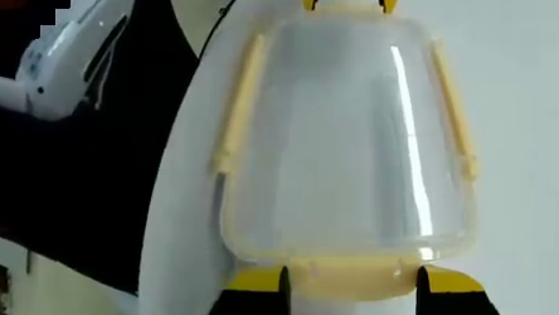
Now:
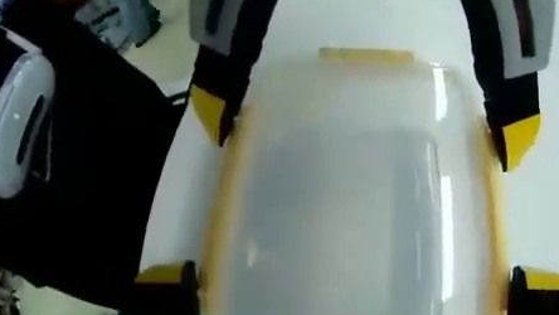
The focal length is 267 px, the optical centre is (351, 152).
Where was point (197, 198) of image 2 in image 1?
[211, 122]
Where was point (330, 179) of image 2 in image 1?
[323, 95]
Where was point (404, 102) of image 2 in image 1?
[377, 44]
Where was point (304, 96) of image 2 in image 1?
[298, 43]
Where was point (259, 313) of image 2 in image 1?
[269, 203]
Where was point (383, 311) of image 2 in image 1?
[375, 190]
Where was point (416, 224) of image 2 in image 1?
[394, 123]
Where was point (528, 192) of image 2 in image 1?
[483, 104]
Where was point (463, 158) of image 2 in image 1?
[427, 79]
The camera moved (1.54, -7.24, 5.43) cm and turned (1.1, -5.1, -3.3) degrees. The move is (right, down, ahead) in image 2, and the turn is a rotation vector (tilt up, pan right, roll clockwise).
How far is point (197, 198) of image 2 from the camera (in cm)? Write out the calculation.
Same point in image 1: (211, 122)
Lens distortion: too large to triangulate
Depth: about 19.8 cm
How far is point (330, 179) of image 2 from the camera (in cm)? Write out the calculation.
Same point in image 1: (323, 95)
Lens distortion: small
Without the rotation = (323, 95) rotated by (-1.1, 5.1, 3.3) degrees = (350, 100)
Disparity in y = 100 - 179 = -79 px
Pixels from centre = 100 - 152 = -52 px
Depth = (focal length * move down - pixels from centre * move ahead) / disparity = (267 * (-7.24) - (-52) * 5.43) / (-79) = (-1933.08 - (-282.36)) / (-79) = -1650.72 / (-79) = 20.9 cm
